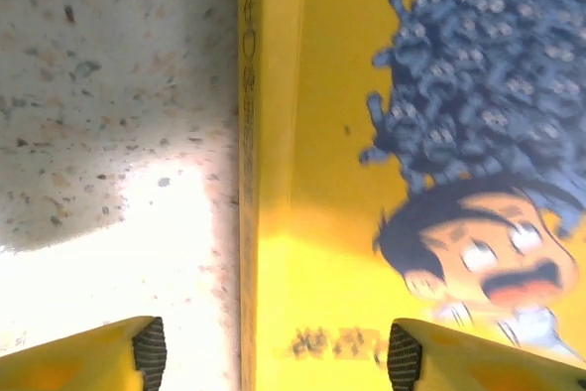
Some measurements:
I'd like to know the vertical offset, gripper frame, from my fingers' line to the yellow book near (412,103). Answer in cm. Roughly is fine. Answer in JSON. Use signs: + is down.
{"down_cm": -5}

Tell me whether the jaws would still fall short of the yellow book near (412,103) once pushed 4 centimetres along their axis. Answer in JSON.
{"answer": false}

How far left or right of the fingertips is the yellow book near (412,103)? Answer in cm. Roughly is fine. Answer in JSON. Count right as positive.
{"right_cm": 3}

